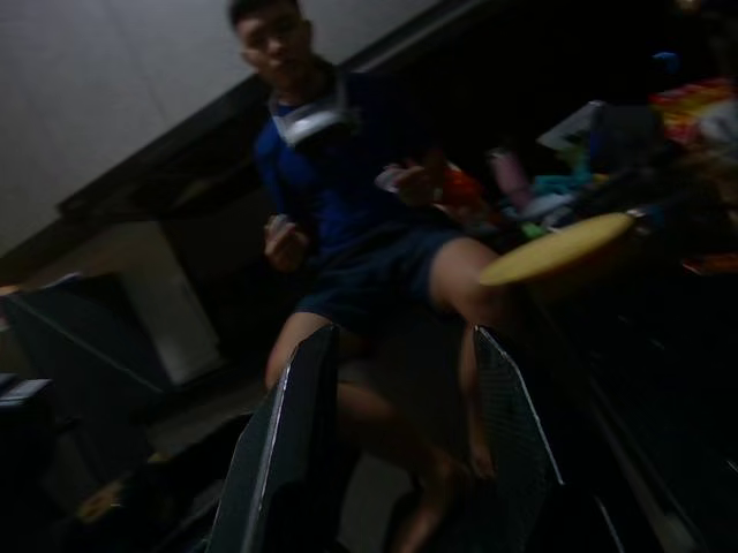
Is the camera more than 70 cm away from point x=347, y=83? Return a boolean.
True

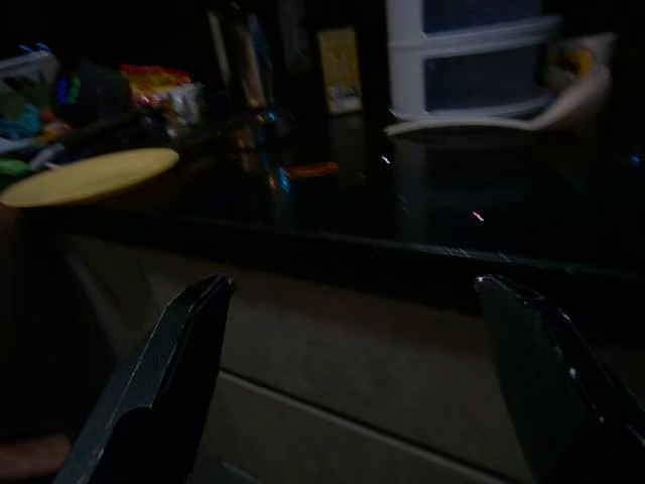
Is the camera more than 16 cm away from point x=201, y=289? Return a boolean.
False

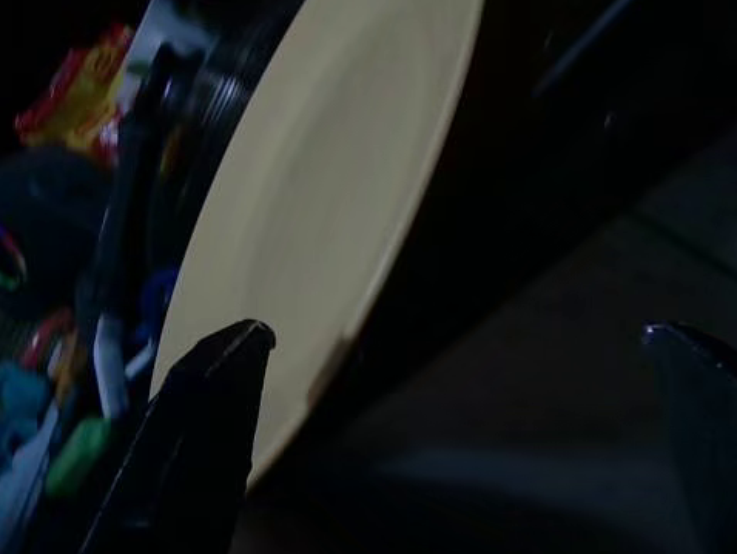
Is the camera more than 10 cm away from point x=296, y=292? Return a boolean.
True

